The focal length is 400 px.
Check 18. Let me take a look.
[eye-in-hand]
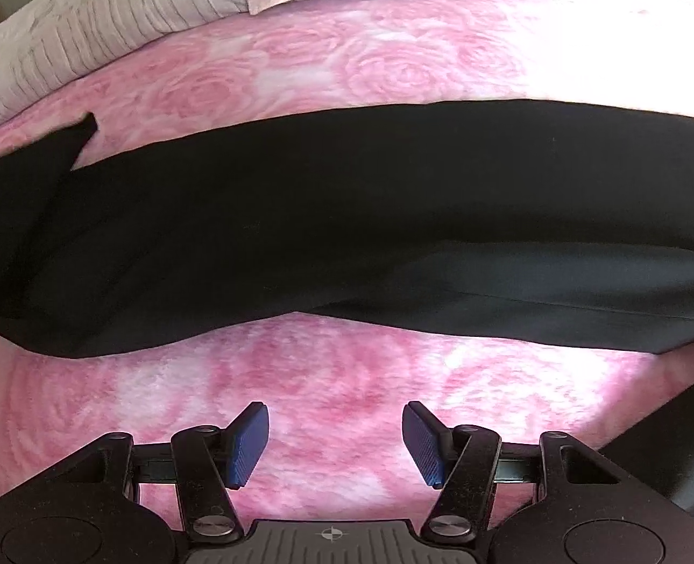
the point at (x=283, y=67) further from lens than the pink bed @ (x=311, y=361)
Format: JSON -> {"result": true}
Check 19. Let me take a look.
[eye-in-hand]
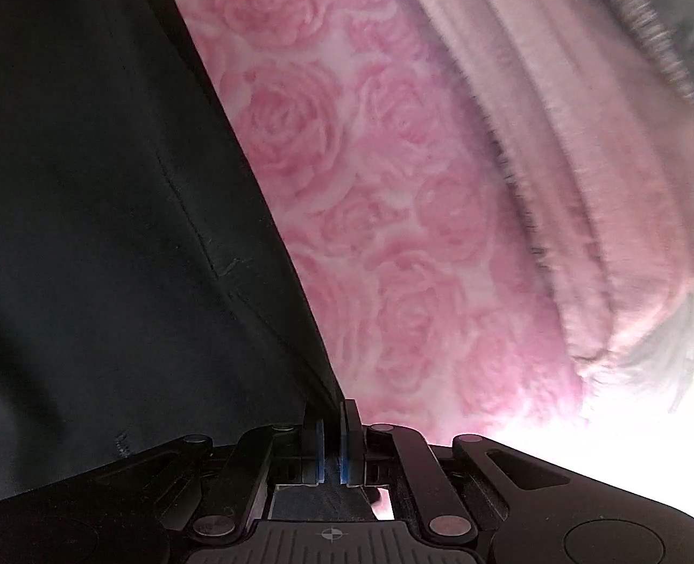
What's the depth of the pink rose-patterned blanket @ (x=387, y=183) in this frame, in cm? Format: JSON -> {"result_cm": 33.2}
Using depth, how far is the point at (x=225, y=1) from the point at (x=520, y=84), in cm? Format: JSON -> {"result_cm": 28.4}
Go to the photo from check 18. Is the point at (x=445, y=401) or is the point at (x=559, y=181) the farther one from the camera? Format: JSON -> {"result": "point at (x=559, y=181)"}
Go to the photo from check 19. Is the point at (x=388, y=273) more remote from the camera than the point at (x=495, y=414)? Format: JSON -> {"result": false}
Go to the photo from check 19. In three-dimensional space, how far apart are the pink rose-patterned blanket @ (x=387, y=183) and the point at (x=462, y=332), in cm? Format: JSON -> {"result_cm": 15.8}
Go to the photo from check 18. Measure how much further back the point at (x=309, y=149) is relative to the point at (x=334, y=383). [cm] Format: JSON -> {"result_cm": 8.1}
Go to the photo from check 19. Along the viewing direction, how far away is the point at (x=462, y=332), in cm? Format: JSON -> {"result_cm": 37.4}
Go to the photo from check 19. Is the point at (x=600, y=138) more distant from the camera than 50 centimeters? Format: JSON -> {"result": false}
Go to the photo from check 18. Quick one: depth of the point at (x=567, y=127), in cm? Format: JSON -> {"result_cm": 28.3}
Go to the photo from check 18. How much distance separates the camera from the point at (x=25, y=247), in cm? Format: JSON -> {"result_cm": 25.0}
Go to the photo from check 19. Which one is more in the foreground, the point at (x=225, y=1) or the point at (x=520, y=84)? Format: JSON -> {"result": "point at (x=225, y=1)"}
